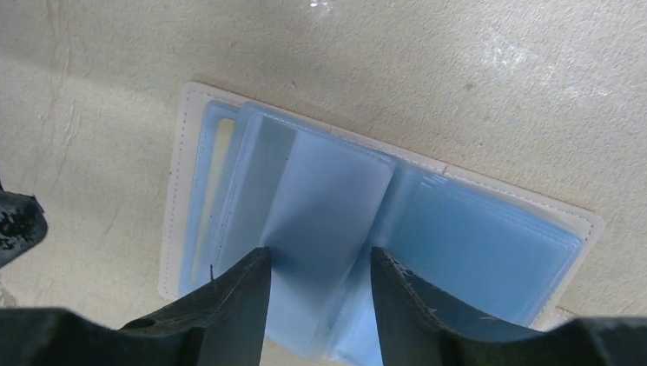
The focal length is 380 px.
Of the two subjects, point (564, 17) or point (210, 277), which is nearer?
point (564, 17)

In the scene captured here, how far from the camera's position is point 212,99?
0.481 ft

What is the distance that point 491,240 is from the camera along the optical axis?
14.1 centimetres

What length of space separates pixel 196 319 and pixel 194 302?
0.013 m

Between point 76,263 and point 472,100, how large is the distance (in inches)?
7.84

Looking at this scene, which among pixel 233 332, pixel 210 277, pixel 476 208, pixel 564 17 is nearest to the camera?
pixel 233 332

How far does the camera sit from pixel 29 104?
0.540 feet

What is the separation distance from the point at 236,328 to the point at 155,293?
118 millimetres

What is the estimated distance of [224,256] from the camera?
0.164 m

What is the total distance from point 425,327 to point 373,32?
3.80 inches

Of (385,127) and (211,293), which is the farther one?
(385,127)

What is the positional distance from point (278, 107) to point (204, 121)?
31 mm

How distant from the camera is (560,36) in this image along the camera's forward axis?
0.384 feet

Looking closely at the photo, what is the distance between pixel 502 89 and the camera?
0.410 ft

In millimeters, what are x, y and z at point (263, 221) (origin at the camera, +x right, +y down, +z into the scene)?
(-24, 15, 150)

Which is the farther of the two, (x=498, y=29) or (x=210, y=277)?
(x=210, y=277)

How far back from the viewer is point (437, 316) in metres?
0.078

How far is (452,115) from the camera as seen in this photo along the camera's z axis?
131 millimetres

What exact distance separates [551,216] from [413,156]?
5.4 cm

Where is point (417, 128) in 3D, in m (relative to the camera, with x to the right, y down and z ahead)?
(0.033, -0.019, 0.135)

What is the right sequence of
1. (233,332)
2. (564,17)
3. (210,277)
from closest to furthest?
(233,332), (564,17), (210,277)

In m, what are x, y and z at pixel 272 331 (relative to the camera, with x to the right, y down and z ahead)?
(-0.023, 0.066, 0.167)

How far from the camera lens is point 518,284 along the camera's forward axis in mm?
144
